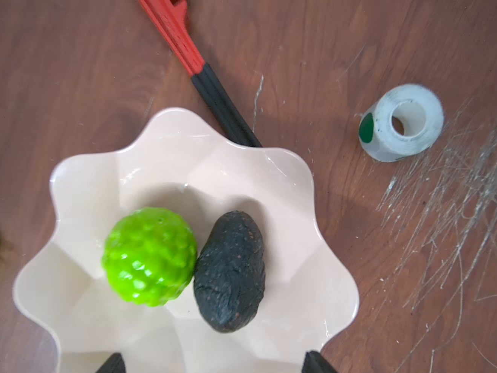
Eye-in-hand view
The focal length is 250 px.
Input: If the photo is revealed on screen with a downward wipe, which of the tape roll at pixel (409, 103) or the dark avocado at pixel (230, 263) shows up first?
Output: the tape roll
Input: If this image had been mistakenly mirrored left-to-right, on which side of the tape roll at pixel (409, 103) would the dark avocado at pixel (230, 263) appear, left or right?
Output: right
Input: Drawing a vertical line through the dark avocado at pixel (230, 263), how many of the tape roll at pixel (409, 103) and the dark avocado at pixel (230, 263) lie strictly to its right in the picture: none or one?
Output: one
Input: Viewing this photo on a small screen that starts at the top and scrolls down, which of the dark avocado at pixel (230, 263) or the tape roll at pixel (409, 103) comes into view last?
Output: the dark avocado
